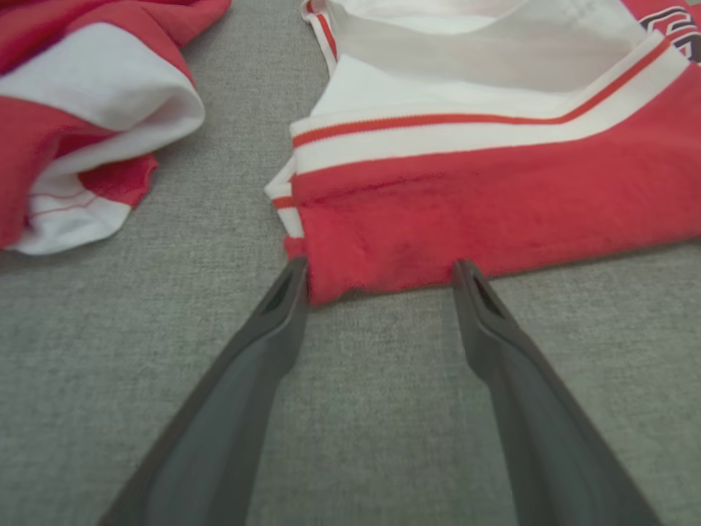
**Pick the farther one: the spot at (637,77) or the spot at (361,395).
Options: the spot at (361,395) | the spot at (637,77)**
the spot at (637,77)

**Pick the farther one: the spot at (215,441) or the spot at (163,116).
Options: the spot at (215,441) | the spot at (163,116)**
the spot at (163,116)

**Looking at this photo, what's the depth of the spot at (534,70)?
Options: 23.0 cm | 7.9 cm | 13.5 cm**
13.5 cm

